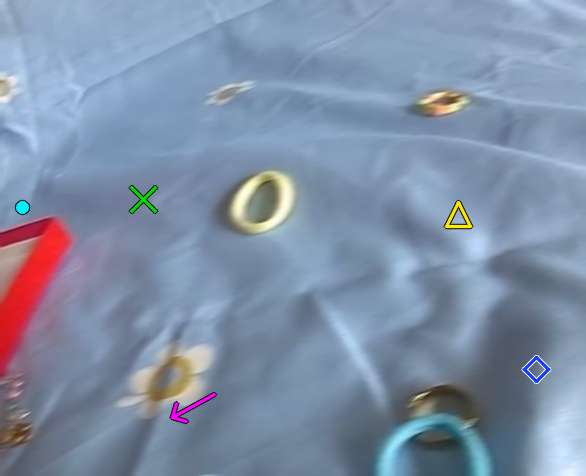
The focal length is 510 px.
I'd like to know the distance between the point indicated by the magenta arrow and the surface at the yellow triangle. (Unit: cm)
16 cm
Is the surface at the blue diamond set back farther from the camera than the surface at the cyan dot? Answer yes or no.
No
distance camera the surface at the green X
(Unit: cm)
37 cm
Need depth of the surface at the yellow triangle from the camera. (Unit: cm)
23 cm
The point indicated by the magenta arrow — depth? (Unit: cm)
20 cm
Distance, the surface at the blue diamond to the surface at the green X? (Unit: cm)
30 cm
